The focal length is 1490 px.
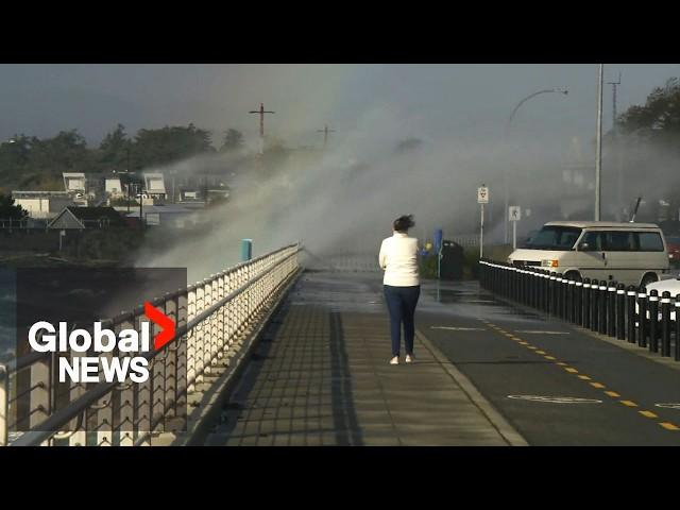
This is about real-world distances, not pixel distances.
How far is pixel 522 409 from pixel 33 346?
8410 mm

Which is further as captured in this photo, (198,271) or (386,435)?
(198,271)

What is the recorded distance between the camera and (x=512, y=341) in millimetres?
26781

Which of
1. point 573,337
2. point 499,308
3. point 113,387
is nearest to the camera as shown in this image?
point 113,387

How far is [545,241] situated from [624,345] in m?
15.9

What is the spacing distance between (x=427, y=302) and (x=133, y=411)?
29278 millimetres

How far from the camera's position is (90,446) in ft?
33.3

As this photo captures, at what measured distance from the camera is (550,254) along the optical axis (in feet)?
133

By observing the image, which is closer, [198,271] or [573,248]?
[573,248]

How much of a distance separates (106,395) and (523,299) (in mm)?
29615

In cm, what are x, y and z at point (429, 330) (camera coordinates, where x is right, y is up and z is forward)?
(176, -149, 2912)

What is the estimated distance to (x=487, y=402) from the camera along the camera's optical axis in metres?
16.9

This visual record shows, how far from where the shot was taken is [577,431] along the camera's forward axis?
1452cm

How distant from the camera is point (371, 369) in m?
20.8

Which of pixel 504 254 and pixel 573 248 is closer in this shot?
pixel 573 248

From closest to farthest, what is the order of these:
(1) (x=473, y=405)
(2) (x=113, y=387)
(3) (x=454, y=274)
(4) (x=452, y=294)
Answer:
(2) (x=113, y=387) → (1) (x=473, y=405) → (4) (x=452, y=294) → (3) (x=454, y=274)

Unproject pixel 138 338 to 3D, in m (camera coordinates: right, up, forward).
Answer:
(-1.60, -0.66, 11.84)

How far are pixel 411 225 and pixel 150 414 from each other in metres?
9.12

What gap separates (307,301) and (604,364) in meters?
17.3

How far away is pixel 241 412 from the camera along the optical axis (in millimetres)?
15711

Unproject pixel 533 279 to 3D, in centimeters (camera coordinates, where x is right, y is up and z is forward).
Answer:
(495, -64, 3800)

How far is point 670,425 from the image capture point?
15.2 m

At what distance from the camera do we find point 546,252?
40969mm
